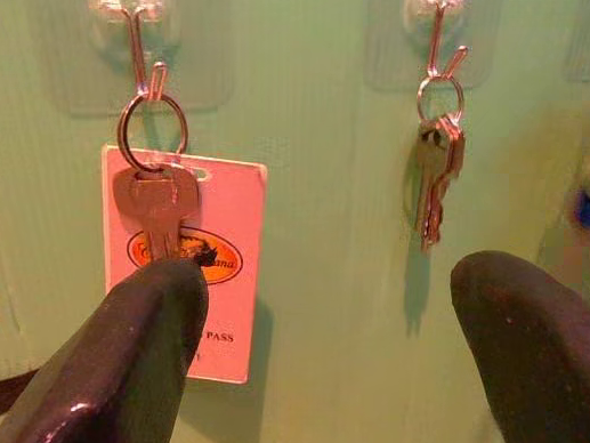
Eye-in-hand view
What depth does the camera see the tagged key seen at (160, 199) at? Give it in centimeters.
approximately 14.5 cm
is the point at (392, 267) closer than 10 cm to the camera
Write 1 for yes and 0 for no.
0
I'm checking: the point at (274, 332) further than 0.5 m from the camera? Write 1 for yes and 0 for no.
0
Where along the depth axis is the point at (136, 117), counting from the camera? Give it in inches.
approximately 5.7 in
